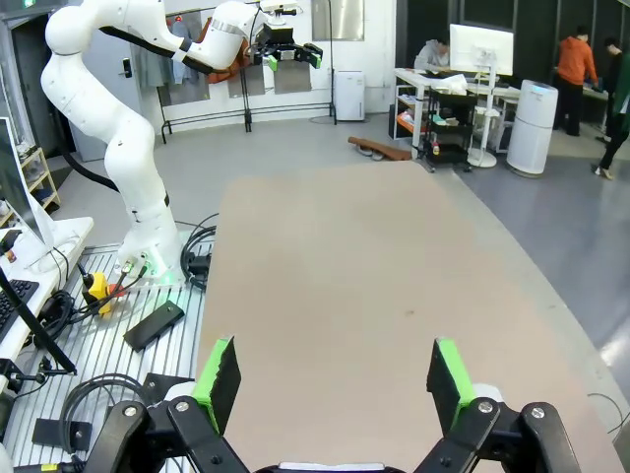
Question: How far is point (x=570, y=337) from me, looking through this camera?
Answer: 151.5 centimeters

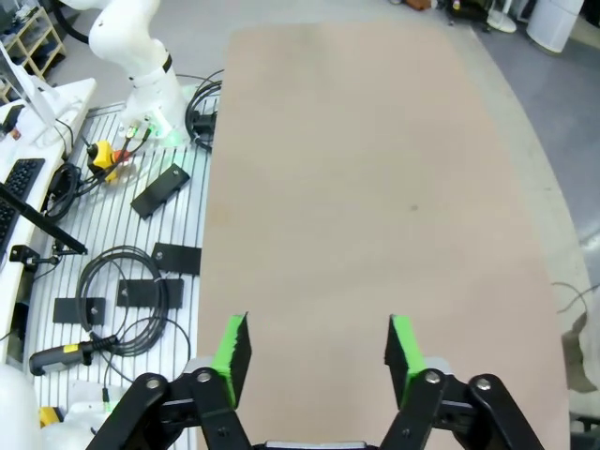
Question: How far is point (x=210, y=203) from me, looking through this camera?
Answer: 57.4 centimeters

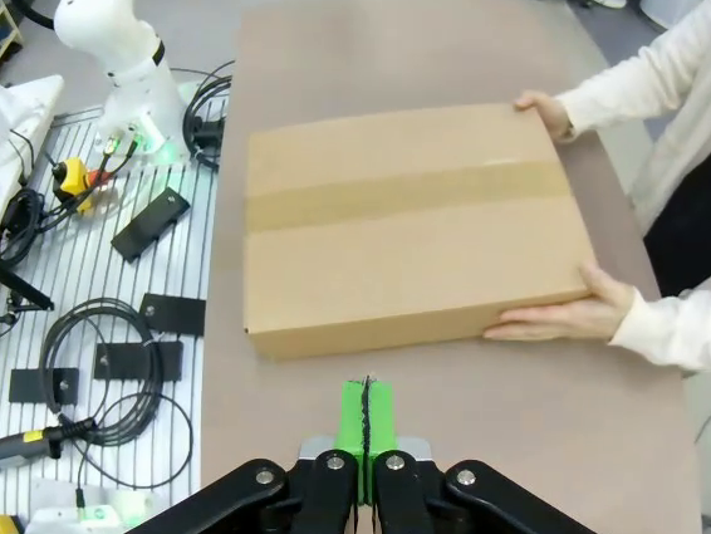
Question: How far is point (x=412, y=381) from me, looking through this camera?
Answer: 48.7 centimeters

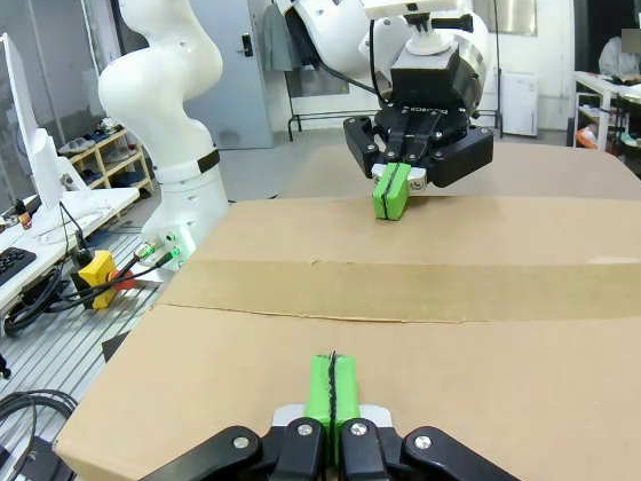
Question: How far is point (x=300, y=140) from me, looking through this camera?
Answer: 400.5 centimeters

